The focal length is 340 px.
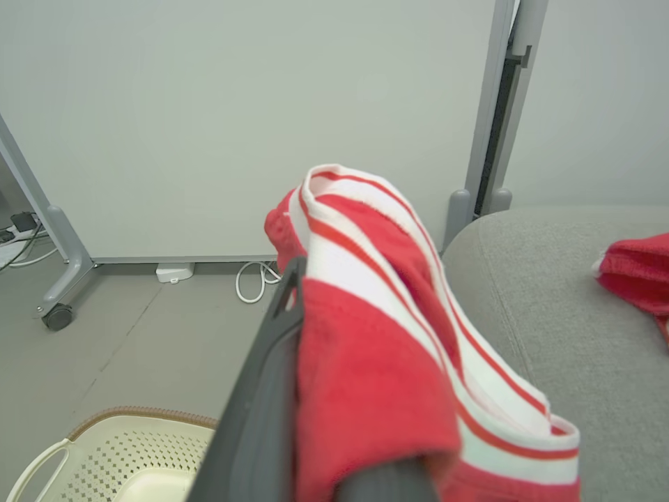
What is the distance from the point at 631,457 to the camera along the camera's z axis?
0.201 metres

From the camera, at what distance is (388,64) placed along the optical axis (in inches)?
22.29

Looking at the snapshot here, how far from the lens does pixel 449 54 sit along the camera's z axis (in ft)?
1.817

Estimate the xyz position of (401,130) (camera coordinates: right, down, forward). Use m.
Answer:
(0.123, -0.222, 0.631)

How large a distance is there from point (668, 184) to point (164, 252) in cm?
110.0

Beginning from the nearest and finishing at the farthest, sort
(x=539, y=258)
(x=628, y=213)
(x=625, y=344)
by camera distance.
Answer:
(x=625, y=344) < (x=539, y=258) < (x=628, y=213)

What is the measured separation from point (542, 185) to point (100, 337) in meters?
1.006

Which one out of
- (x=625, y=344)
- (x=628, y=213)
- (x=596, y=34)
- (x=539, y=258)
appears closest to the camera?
(x=625, y=344)

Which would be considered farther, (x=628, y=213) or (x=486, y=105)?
(x=486, y=105)

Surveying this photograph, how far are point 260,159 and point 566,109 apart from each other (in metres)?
0.559

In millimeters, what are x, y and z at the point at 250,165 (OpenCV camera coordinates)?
(-173, -175, 686)

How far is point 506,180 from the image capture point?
684mm

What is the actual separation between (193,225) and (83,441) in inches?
18.79

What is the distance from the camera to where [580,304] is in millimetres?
295

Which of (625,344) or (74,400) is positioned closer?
(625,344)

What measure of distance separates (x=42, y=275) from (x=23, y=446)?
573mm

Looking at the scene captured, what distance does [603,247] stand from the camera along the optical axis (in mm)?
348

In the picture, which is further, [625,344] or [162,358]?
[162,358]

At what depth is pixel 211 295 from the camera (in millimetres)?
838

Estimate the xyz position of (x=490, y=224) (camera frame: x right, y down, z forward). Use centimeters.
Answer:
(19.5, -3.3, 43.4)

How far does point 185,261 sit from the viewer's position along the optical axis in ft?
2.794

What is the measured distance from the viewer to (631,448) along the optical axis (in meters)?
0.205

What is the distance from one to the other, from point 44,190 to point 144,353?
1.489 ft
